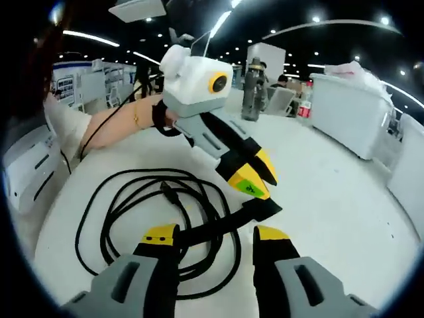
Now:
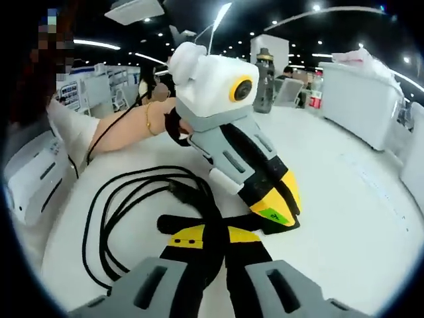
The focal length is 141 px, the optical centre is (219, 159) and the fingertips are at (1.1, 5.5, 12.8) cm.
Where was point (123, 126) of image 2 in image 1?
[114, 121]
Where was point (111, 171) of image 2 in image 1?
[103, 168]
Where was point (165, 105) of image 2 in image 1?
[153, 98]
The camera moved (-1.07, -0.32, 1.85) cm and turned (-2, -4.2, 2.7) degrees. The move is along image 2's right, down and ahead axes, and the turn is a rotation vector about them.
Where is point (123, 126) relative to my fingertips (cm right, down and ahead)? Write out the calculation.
Same point in image 1: (114, 121)
Lens distortion: too large to triangulate
Depth ≈ 21.7 cm
Right of the camera ≈ -18.3 cm
Down from the camera ≈ -6.1 cm
From the fingertips = (right, down, depth) − fingertips = (-18.3, -6.1, 21.7) − (1.1, 5.5, 12.8) = (-19.4, -11.6, 8.9) cm
Between the fingers? no
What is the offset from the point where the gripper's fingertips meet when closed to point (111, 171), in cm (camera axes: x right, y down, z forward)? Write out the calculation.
Same point in image 1: (103, 168)
Lens distortion: too large to triangulate
Depth ≈ 19.5 cm
Right of the camera ≈ -19.2 cm
Down from the camera ≈ 2.2 cm
From the fingertips = (right, down, depth) − fingertips = (-19.2, 2.2, 19.5) − (1.1, 5.5, 12.8) = (-20.3, -3.3, 6.7) cm
Between the fingers? no
